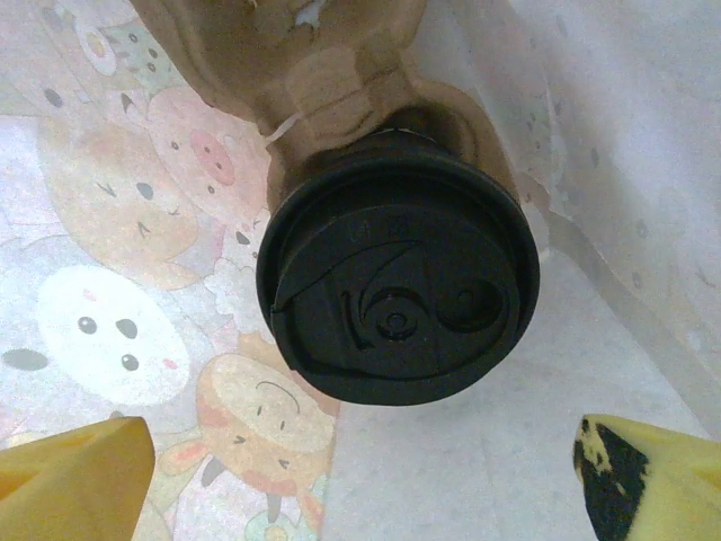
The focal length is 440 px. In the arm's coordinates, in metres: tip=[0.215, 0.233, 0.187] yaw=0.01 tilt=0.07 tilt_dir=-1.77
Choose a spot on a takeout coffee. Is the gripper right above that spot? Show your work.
Takeout coffee: pixel (394, 287)
Where the gripper would land: (363, 316)
Error right in the picture ≈ 0.009 m
Error up in the picture ≈ 0.009 m
Picture right, in the arm's axes = (cos(yaw), sin(yaw)) = (cos(0.01), sin(0.01)) = (1.000, 0.010)
Picture up, in the arm's axes = (-sin(yaw), cos(yaw)) = (-0.010, 1.000)
Move = error right × picture right + error up × picture up = 0.009 × (1.000, 0.010) + 0.009 × (-0.010, 1.000) = (0.009, 0.009) m
New position = tip + move = (0.215, 0.233) + (0.009, 0.009) = (0.224, 0.242) m
Distance to move = √(0.009² + 0.009²) = 0.013 m
Lined up (within 0.02 m)? 0.013 < 0.02, so yes
